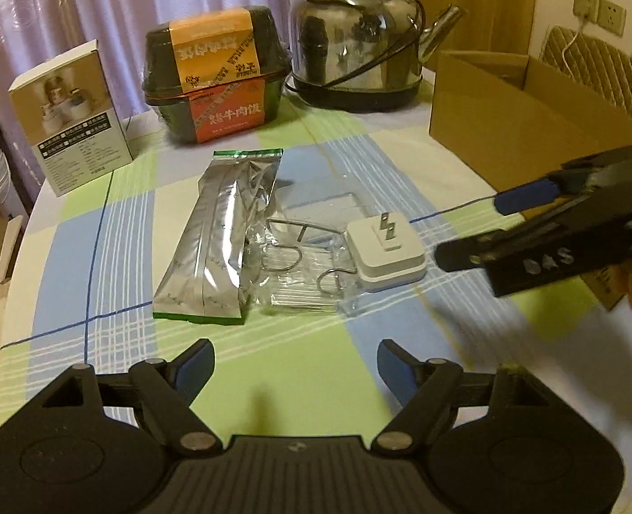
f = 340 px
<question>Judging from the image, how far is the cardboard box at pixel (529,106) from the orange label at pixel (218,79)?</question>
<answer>Just about 35.5 centimeters.</answer>
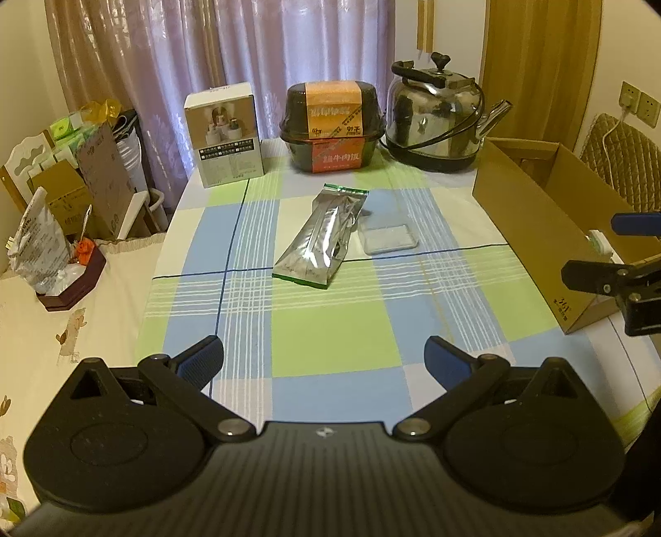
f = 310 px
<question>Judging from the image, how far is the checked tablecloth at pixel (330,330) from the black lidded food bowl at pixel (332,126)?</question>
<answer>Just about 37.0 centimeters.</answer>
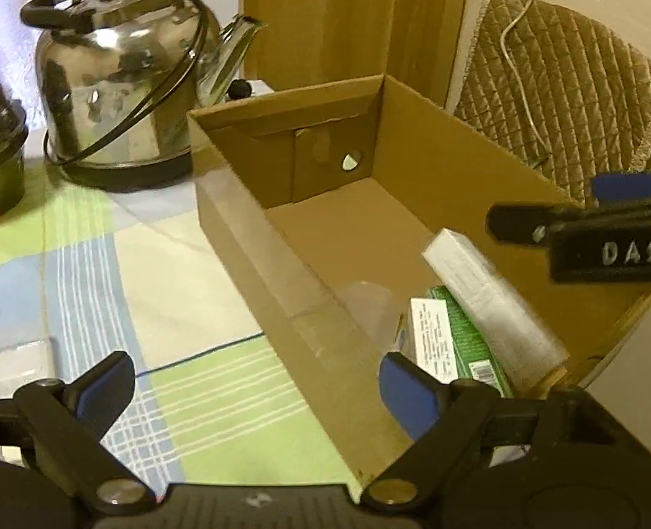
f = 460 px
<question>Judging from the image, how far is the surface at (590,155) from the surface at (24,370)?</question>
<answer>Just about 81.4 centimeters.</answer>
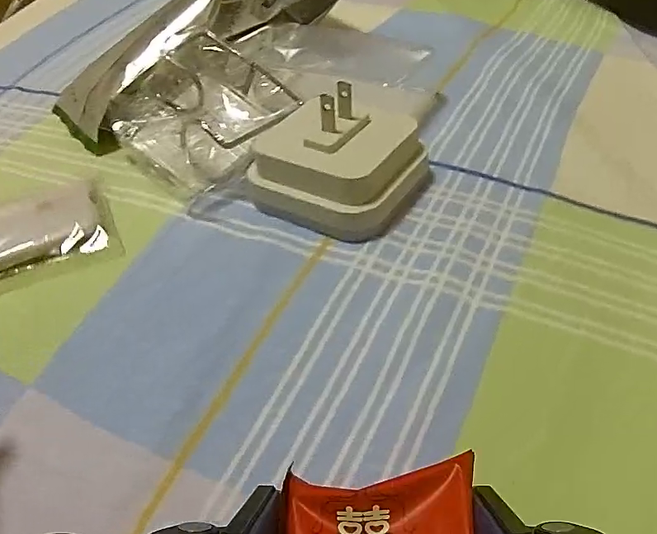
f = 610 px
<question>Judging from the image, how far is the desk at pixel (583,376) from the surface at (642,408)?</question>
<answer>Just about 2.3 centimeters.</answer>
